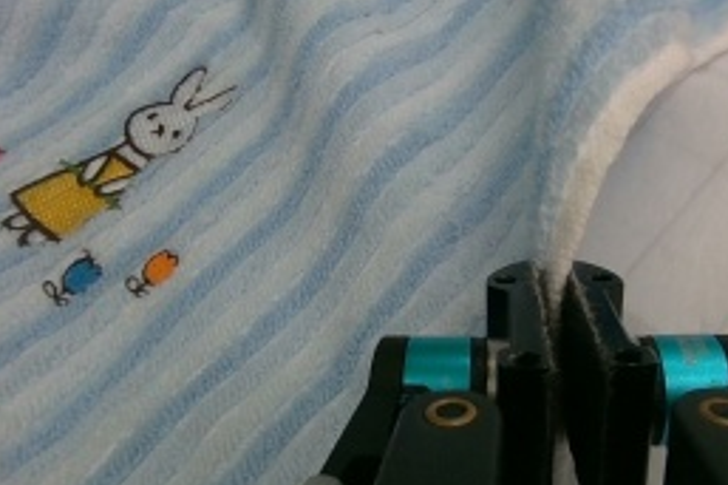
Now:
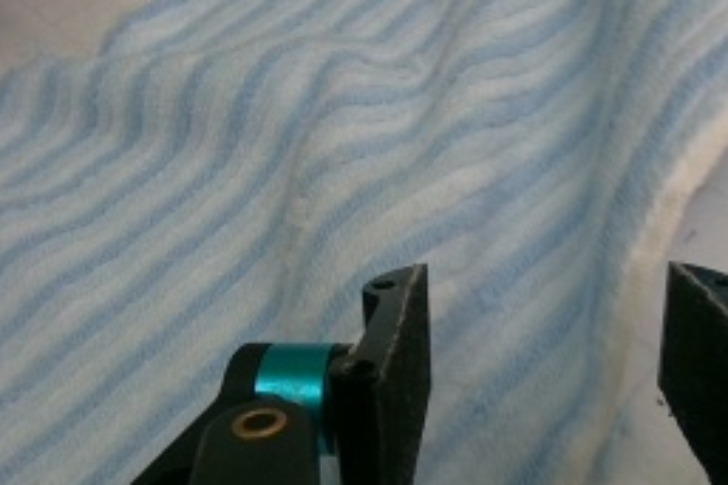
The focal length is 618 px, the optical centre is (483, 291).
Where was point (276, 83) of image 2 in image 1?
out of view
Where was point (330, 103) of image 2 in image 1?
out of view
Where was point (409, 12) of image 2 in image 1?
out of view
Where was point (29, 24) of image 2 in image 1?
out of view
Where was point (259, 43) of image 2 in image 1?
out of view
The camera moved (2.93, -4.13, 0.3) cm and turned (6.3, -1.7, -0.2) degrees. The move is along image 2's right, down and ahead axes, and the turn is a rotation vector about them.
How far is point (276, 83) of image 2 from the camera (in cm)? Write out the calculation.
Match in image 1: out of view, so can't triangulate
Estimated depth: about 20.8 cm
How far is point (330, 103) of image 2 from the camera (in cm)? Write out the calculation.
Match in image 1: out of view, so can't triangulate
Estimated depth: about 19.8 cm
